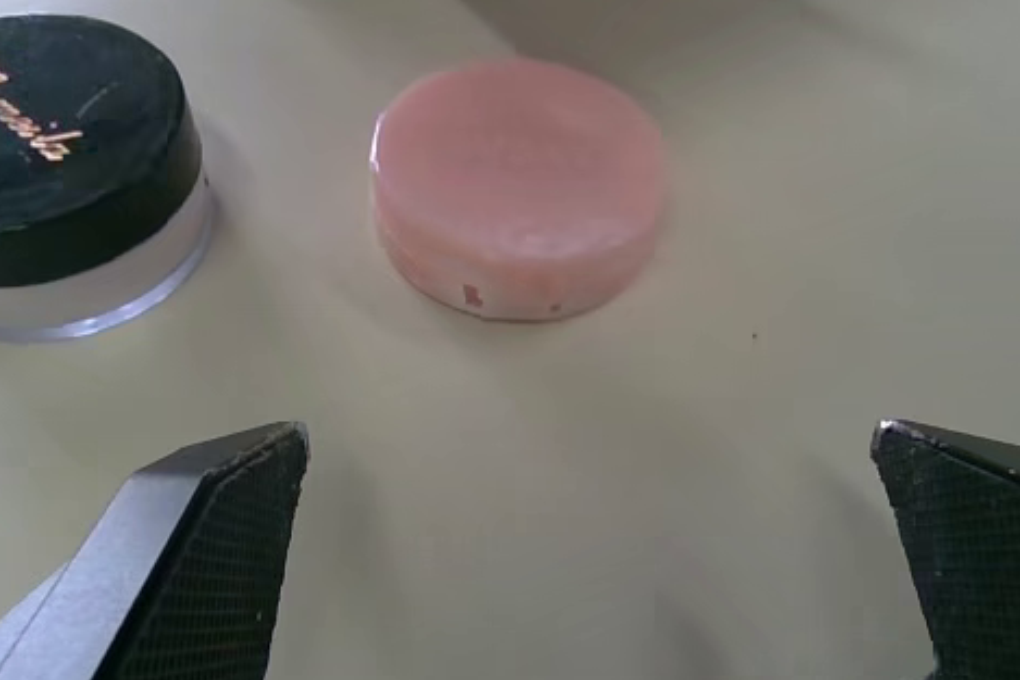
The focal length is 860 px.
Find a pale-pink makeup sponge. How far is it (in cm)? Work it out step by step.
Position in the image: (518, 168)
Edge pixels: (375, 190), (664, 190)
Size in the image = 664 - 375 = 289 px
Physical size ≈ 5.1 cm
Depth = focal length · physical size / size in the image = 860 · 5.1 / 289 = 15.2 cm
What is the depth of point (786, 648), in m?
0.119
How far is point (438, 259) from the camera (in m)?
0.143
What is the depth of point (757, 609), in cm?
12.2
